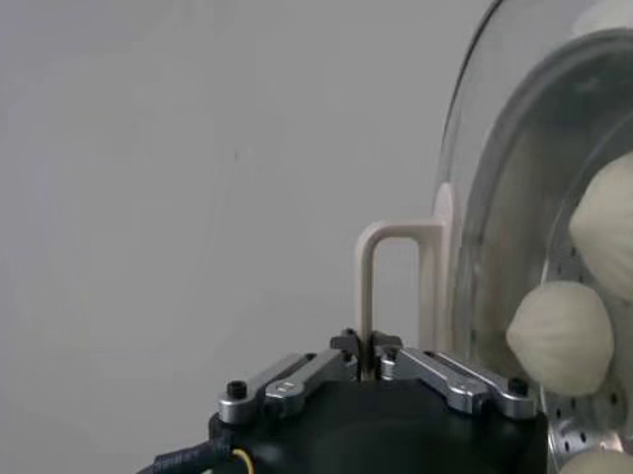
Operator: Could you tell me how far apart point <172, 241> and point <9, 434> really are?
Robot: approx. 33.2 cm
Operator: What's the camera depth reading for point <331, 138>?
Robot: approx. 51.3 cm
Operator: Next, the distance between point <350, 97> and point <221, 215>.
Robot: approx. 21.0 cm
